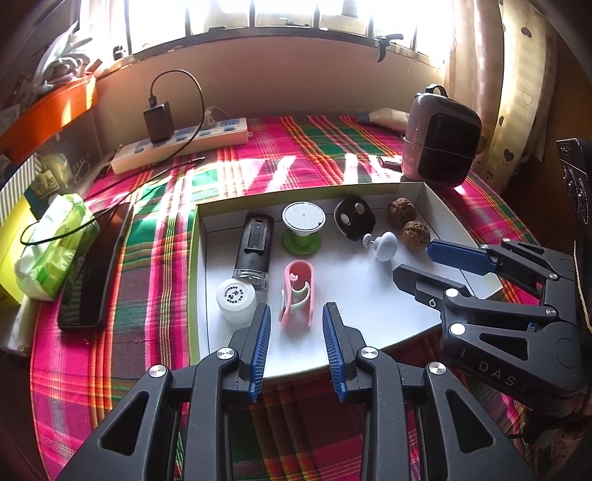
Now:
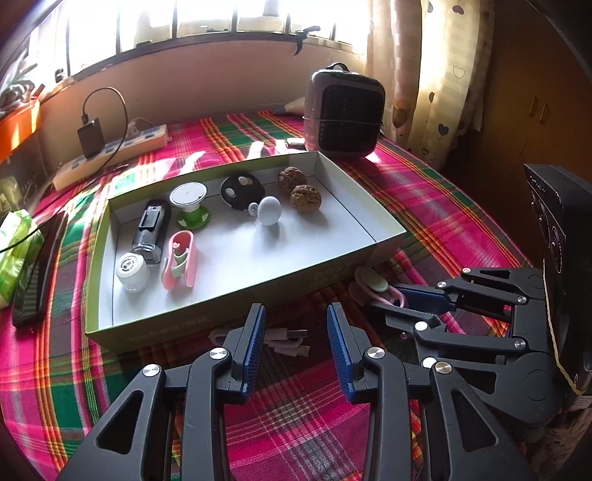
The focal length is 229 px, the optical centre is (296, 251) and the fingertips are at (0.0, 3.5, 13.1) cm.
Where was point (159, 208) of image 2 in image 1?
[264, 225]
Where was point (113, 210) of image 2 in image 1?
[201, 217]
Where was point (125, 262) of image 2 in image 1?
[230, 290]
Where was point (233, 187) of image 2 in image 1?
[347, 213]
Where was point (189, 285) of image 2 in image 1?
[310, 324]
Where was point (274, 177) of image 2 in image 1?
[382, 205]
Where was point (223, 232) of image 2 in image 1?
[335, 263]
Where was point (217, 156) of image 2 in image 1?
[311, 165]
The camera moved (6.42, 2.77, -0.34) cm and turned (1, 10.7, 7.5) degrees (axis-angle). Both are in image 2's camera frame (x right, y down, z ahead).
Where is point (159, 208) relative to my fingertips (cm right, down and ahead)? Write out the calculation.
In image 1: (264, 225)
Lens distortion: too large to triangulate
Estimated depth ≈ 18.0 cm
Right of the camera ≈ -12.5 cm
Down from the camera ≈ -3.9 cm
Offset = (right, down, depth) - fingertips = (-12.5, -3.9, 18.0) - (0.0, 3.5, 13.1) = (-12.5, -7.4, 4.9) cm
Would closing now pinch that exact spot? no
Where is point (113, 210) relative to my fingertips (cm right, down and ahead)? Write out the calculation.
In image 1: (201, 217)
Lens distortion: too large to triangulate
Estimated depth ≈ 17.3 cm
Right of the camera ≈ -18.5 cm
Down from the camera ≈ -4.1 cm
Offset = (right, down, depth) - fingertips = (-18.5, -4.1, 17.3) - (0.0, 3.5, 13.1) = (-18.5, -7.6, 4.2) cm
Would closing now pinch that exact spot? no
